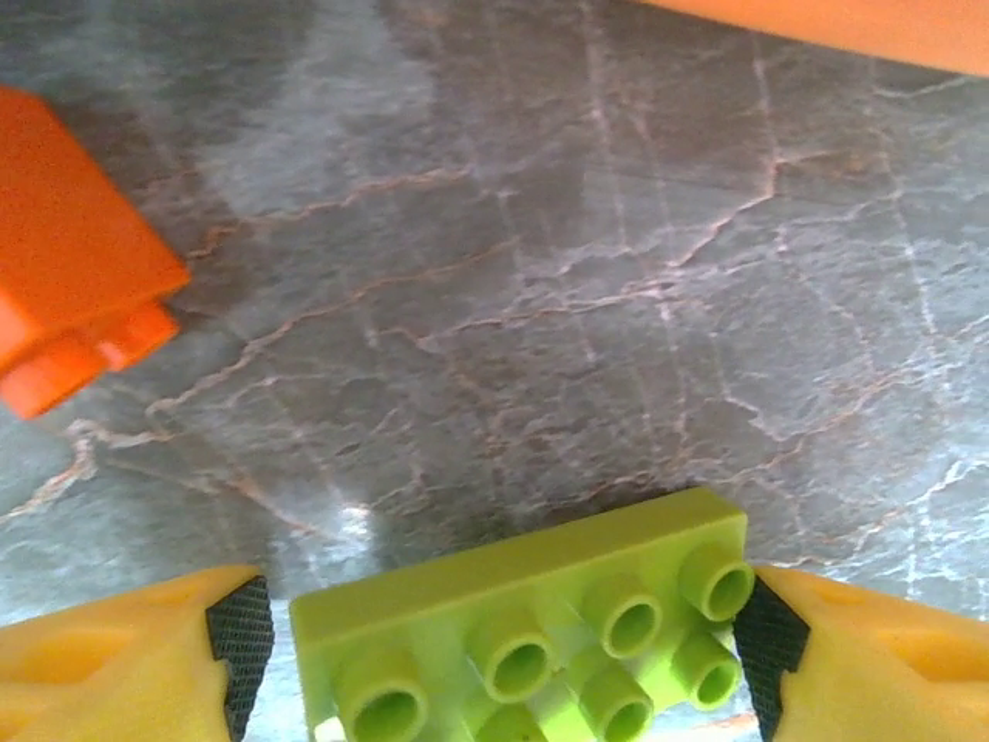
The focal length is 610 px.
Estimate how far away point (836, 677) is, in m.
0.067
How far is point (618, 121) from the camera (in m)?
0.079
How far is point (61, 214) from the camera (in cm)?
6.4
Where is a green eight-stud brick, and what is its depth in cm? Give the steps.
Position in the image: (567, 633)
Opposite edges: (306, 712), (751, 590)
Apparent size = √((751 − 306)² + (712 − 590)²) = 461 px
Physical size ≈ 6.2 cm
Distance = focal length × physical size / apparent size = 610 × 6.2 / 461 = 8.2 cm
